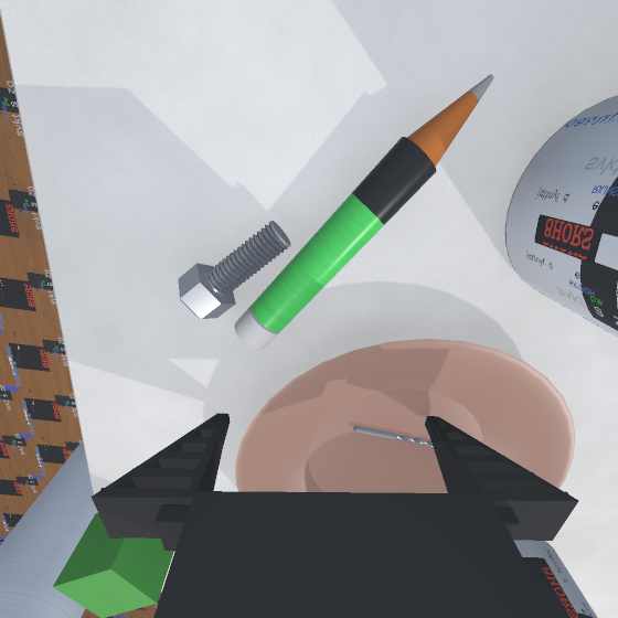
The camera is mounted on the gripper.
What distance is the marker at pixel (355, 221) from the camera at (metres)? 0.109
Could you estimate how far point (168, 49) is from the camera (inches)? 4.0
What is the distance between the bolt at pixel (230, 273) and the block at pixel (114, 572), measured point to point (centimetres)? 16.7
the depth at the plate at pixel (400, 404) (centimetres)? 16.0
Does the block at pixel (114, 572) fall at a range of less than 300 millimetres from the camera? Yes.
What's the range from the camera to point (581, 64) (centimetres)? 10.4
